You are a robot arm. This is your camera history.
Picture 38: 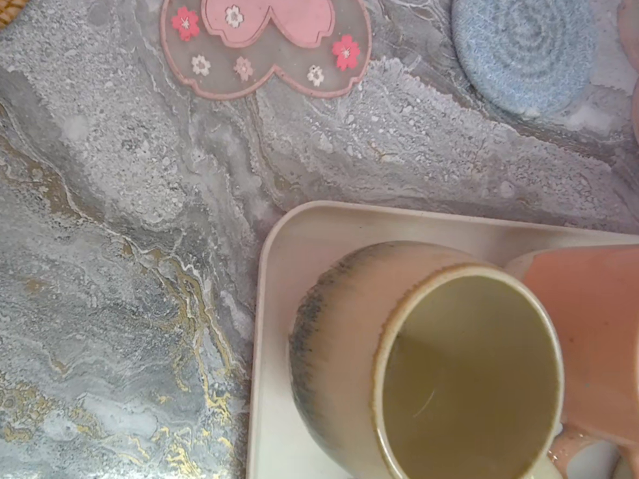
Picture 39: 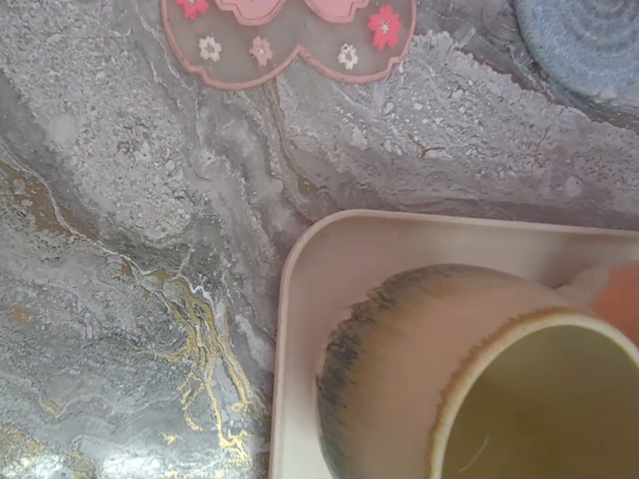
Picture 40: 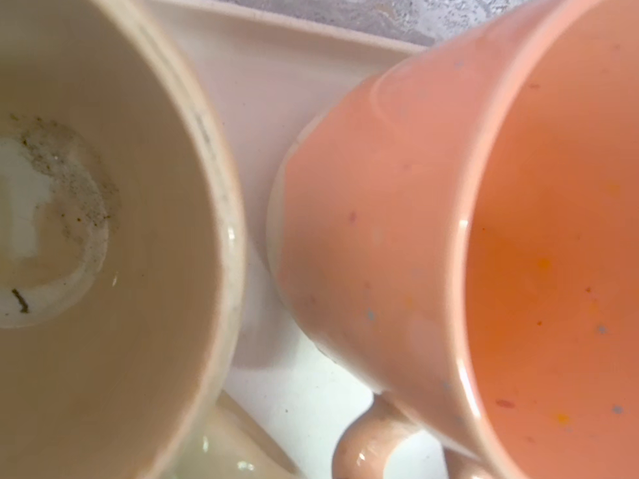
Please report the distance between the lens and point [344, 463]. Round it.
13cm
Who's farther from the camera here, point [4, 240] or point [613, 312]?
Point [613, 312]
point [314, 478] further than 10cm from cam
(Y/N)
Y
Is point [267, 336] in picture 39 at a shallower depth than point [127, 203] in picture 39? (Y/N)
N
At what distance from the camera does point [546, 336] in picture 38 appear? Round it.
19cm
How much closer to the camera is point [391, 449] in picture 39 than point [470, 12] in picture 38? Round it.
16cm
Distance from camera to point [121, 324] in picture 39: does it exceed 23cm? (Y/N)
N
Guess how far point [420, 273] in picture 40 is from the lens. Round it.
8cm
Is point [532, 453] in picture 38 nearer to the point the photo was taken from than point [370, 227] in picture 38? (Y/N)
Y
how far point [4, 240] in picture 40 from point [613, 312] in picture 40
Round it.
17cm
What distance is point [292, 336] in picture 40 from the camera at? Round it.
16cm
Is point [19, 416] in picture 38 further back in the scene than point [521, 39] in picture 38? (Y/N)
N
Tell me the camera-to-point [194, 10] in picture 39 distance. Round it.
19cm
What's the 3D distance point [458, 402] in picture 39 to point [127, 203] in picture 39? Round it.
14cm
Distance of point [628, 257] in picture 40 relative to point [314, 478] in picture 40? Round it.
12cm
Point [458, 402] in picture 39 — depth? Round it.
13cm
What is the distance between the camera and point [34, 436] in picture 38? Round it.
18cm
